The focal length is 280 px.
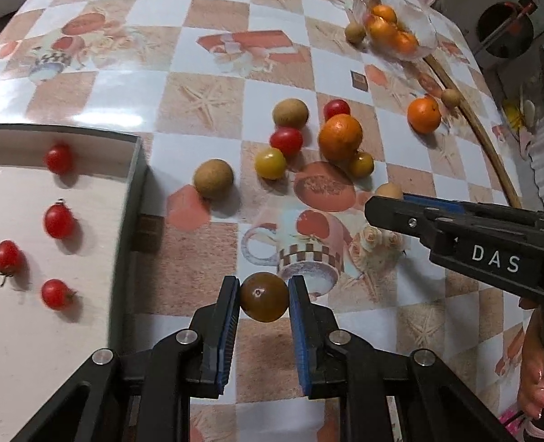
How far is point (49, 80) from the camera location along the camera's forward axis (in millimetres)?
167

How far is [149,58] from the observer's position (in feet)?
0.647

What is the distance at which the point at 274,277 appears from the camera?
11.7 centimetres

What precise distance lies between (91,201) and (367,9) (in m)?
0.341

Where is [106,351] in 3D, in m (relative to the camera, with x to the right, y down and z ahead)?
(-0.049, 0.040, 0.066)

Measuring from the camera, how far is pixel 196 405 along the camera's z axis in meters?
0.151

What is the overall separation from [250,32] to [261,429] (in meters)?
0.345

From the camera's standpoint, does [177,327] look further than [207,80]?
No

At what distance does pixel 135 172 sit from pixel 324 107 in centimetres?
16.9

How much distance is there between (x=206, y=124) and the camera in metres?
0.198

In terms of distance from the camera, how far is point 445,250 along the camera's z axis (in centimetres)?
9.2

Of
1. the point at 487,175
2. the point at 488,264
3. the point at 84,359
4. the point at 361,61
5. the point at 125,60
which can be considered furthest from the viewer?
the point at 487,175

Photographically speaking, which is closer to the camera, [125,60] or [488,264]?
[488,264]

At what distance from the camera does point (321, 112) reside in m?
0.229

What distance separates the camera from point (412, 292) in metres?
0.214

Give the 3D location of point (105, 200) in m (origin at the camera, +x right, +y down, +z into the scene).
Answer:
(-0.111, -0.013, 0.162)
